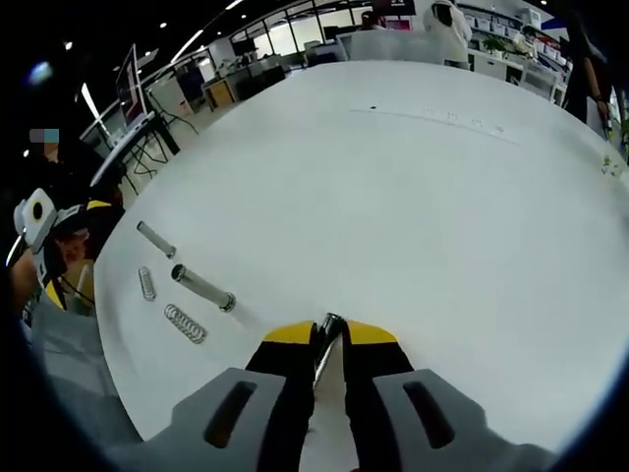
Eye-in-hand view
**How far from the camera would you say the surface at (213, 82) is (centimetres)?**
338.0cm

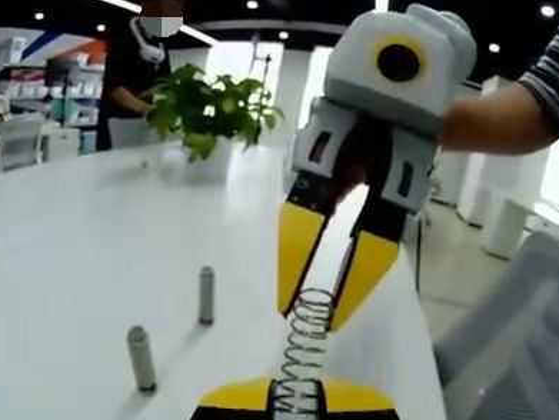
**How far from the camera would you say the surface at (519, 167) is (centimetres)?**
338.2cm

